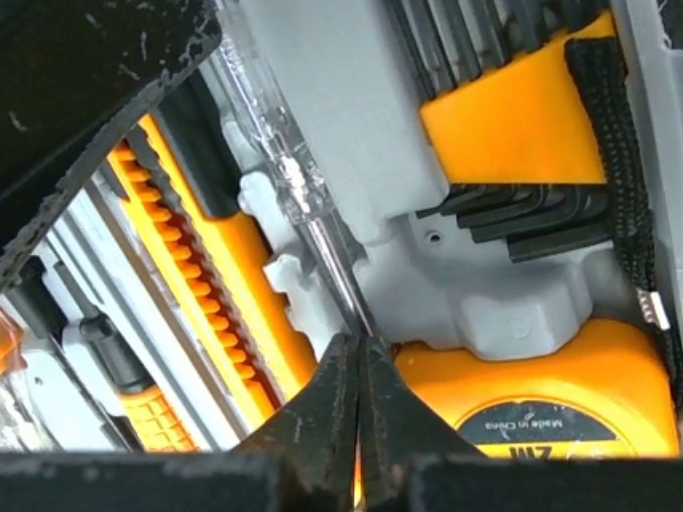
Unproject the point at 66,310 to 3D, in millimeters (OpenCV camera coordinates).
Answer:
(-79, 16, 182)

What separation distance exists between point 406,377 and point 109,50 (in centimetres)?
8.9

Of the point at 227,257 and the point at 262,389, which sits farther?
the point at 262,389

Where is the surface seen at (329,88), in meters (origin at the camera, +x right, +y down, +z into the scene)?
(-0.002, -0.031, 0.117)

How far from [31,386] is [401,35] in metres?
0.160

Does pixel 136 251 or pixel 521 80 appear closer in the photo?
pixel 521 80

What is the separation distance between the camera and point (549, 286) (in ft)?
0.401

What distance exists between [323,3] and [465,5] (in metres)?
0.024

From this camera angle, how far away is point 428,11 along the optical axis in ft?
0.348

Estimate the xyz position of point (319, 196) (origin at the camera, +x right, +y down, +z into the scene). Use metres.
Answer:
(-0.004, -0.012, 0.131)

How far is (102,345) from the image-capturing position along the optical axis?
0.173 meters

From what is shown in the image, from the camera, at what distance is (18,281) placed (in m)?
0.175

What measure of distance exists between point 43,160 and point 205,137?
4.3 centimetres

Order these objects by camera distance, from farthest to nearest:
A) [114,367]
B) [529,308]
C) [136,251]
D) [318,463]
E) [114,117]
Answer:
1. [114,367]
2. [136,251]
3. [529,308]
4. [114,117]
5. [318,463]

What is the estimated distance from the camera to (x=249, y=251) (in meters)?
0.142

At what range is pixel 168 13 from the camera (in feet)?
0.344

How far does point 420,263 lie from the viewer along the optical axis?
13.3 cm

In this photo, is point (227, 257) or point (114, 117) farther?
point (227, 257)

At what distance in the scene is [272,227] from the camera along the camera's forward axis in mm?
140

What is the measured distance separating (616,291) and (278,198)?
0.241ft

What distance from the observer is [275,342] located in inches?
5.80

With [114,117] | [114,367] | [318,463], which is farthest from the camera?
[114,367]

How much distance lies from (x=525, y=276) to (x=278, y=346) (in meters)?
0.059
